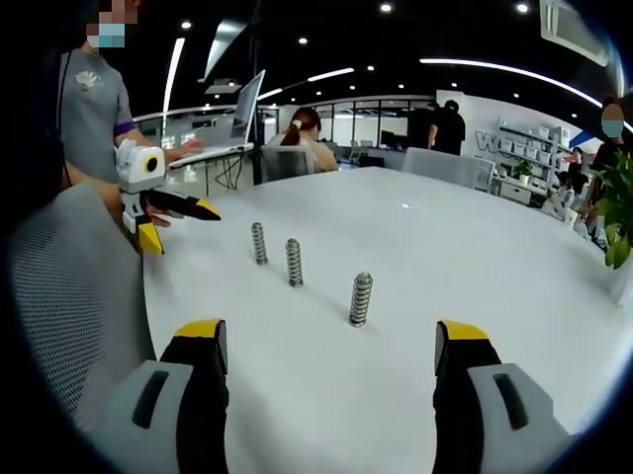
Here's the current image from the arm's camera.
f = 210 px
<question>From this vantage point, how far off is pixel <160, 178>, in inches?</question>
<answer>Roughly 9.8 in</answer>
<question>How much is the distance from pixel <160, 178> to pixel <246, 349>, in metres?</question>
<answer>Roughly 0.284 m</answer>
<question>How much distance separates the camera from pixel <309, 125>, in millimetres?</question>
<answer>Roughly 1203 mm</answer>
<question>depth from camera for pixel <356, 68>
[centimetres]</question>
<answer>Roughly 371.4 cm</answer>
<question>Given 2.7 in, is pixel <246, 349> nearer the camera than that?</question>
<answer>Nope</answer>
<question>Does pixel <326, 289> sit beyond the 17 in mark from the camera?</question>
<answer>Nope</answer>
